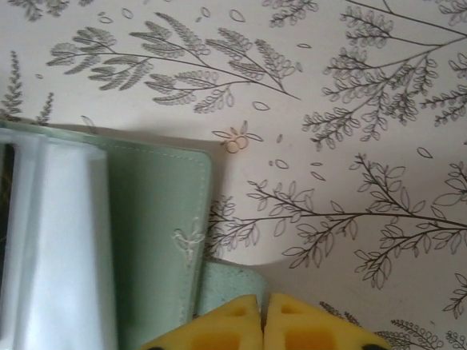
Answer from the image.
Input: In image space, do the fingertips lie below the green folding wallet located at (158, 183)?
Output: Yes.
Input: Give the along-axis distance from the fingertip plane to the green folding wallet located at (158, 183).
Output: Along where the gripper points, the separation between its tips and the green folding wallet located at (158, 183) is 0.044 m.
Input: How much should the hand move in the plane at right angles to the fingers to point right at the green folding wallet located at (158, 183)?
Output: In the plane at right angles to the fingers, the tool must move to align with the green folding wallet located at (158, 183) by 0.040 m left and 0.023 m up.
